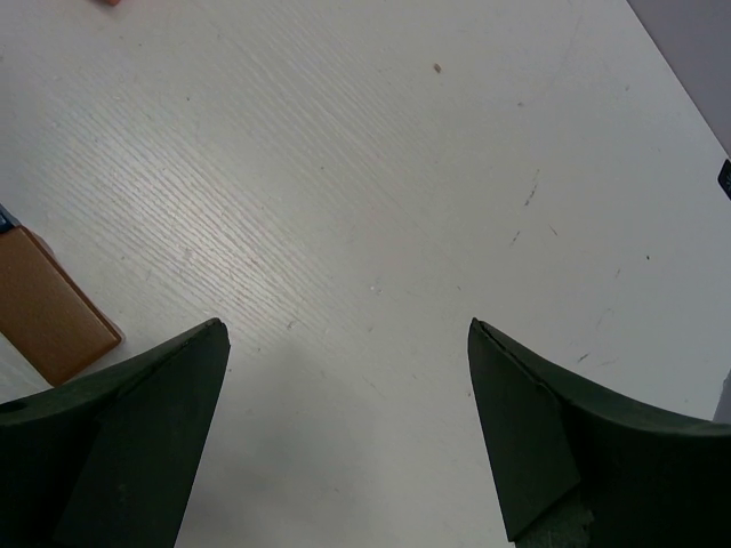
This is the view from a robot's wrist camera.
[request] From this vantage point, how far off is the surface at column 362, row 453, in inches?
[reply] 10.0
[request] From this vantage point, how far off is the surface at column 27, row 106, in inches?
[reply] 7.9
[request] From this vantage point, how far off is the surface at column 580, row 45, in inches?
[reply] 14.2
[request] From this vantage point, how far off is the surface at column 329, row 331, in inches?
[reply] 9.9
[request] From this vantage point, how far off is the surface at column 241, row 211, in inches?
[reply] 9.3
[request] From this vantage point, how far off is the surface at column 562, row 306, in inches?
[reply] 13.0
